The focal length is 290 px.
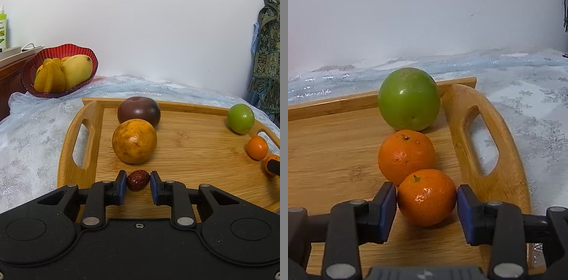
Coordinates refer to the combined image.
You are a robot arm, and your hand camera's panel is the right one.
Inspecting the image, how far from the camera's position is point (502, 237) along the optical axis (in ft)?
0.25

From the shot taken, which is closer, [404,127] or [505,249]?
[505,249]

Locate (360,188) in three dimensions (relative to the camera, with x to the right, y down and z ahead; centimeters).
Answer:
(-5.1, 3.7, 21.2)

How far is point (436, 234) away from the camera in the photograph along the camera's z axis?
0.555 ft

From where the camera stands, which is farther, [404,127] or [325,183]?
[404,127]

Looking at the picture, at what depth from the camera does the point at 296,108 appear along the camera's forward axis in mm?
323

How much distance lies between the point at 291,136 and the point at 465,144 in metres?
0.19

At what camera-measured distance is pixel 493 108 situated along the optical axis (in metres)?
0.22

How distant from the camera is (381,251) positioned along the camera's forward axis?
0.16m

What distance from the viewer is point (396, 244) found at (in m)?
0.17

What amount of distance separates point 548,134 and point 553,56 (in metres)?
0.28

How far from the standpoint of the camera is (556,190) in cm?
19.3

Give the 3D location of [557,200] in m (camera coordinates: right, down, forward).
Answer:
(0.091, 0.044, 0.184)

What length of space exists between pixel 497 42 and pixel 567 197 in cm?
53.7

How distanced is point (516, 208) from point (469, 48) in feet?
1.99

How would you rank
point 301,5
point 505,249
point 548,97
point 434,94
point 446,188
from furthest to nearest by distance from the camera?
point 301,5 > point 548,97 > point 434,94 > point 446,188 > point 505,249

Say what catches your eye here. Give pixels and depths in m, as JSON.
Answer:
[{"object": "green round fruit", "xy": [409, 99], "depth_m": 0.241}]

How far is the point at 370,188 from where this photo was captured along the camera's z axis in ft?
0.70
